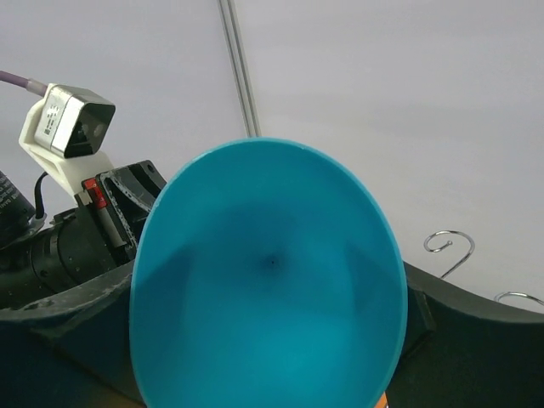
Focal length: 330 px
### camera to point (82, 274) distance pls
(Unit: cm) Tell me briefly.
The range from the camera to point (82, 274) is 24.0 cm.

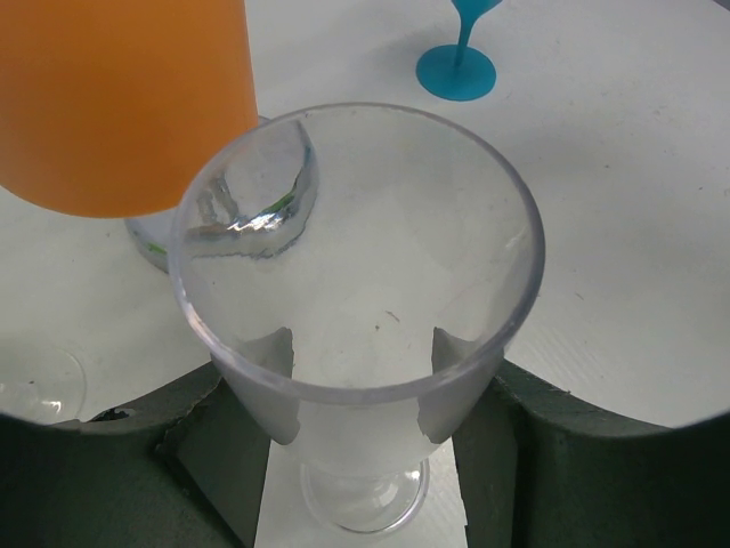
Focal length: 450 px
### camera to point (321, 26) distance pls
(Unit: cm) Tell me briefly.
The range from the camera to point (321, 26) is 44.3 cm.

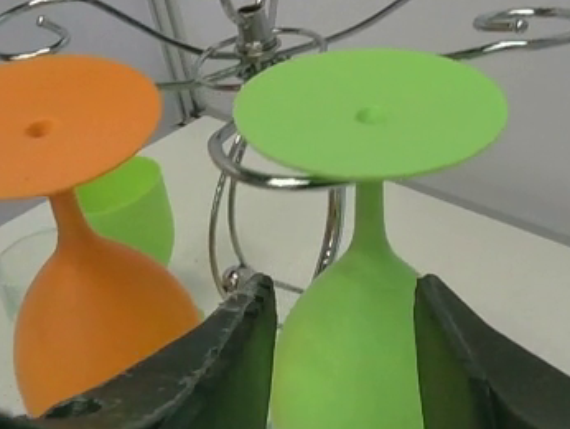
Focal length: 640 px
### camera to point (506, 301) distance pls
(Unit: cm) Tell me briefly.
The range from the camera to point (506, 301) is 57.0 cm.

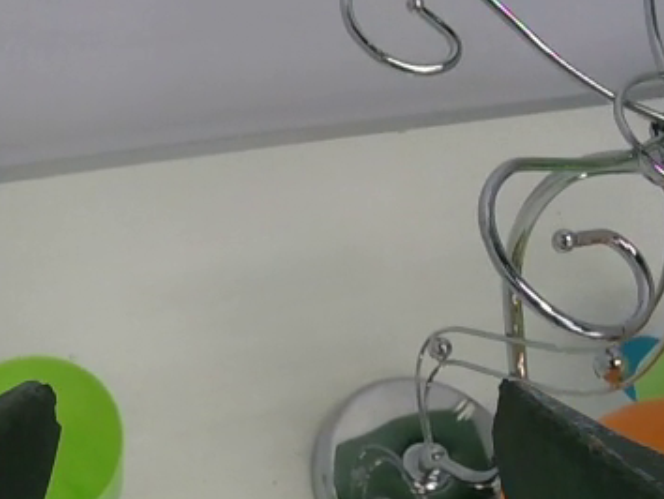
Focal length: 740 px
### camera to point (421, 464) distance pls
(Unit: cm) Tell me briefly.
The range from the camera to point (421, 464) is 48.8 cm.

